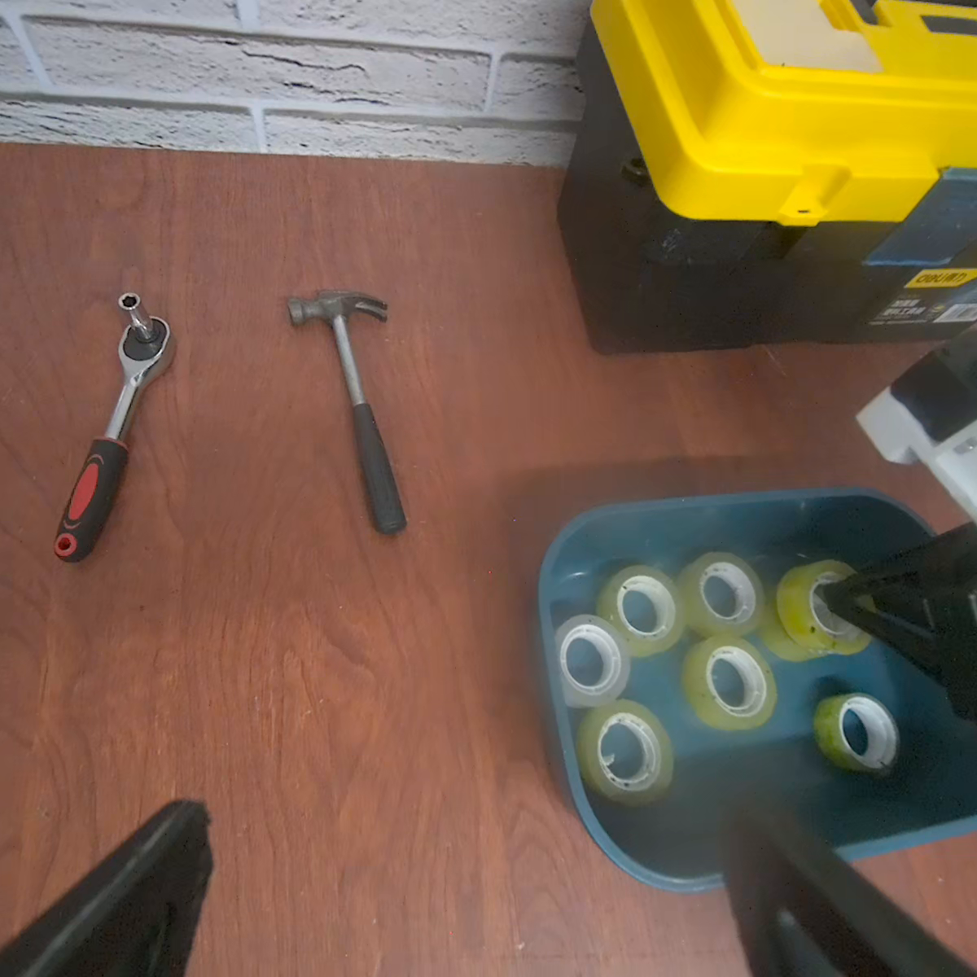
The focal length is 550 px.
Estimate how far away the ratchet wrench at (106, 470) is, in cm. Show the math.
Physical span ≈ 14.3 cm
Edge pixels: (83, 558), (147, 315)
Apparent span = √((147 − 83)² + (558 − 315)²) = 251 px
Distance from the camera = focal length × physical span / apparent span = 550 × 14.3 / 251 = 31.3 cm
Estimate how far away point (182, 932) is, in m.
0.085
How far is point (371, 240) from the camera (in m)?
0.423
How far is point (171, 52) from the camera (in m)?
0.396
